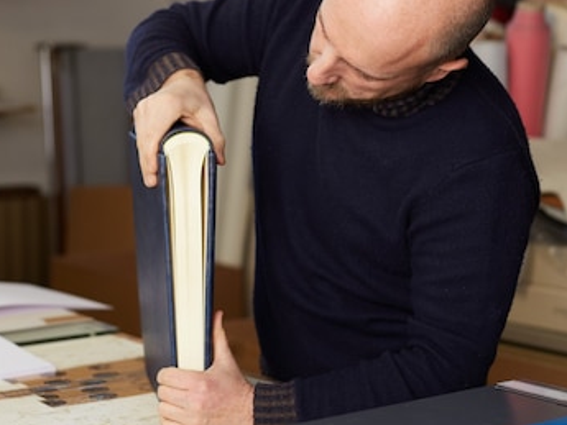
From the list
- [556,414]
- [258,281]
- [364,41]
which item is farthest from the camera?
[258,281]

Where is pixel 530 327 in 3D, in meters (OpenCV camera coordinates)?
(0.62, 0.29, 3.52)

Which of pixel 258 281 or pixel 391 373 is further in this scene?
pixel 258 281

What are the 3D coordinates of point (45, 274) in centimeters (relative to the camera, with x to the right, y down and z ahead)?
(-101, 27, 585)

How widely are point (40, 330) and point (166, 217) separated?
2.17ft

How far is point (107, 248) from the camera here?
532 centimetres

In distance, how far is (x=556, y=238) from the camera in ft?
11.5

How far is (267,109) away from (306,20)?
150mm

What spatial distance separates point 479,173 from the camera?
1.81 metres

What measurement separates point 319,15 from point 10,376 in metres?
0.66

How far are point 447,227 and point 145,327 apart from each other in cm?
44

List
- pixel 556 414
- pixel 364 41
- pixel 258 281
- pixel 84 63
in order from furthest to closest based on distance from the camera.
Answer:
pixel 84 63 → pixel 258 281 → pixel 364 41 → pixel 556 414

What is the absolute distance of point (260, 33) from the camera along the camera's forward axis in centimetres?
220

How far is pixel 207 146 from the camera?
1.69 meters

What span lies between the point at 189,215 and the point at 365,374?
1.00 feet

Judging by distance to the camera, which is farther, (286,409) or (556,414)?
(286,409)

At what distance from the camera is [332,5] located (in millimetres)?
1690

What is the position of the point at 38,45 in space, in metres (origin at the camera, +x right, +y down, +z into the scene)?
(-1.04, -0.71, 5.81)

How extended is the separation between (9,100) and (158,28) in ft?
12.4

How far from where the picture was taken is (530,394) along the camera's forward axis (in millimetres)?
1514

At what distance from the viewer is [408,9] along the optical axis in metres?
1.66

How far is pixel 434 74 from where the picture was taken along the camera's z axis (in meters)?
1.82

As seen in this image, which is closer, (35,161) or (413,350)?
(413,350)
